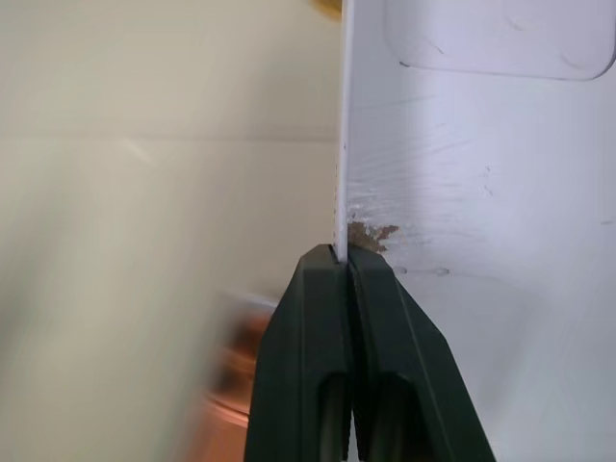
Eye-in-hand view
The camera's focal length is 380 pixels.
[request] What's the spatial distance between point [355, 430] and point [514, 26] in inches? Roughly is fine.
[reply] 6in
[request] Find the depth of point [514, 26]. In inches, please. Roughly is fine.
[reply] 5in
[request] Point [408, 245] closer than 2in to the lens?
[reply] no
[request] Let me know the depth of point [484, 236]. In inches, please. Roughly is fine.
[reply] 5in
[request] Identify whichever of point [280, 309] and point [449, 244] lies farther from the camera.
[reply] point [449, 244]
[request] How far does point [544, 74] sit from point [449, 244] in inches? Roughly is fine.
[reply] 3in
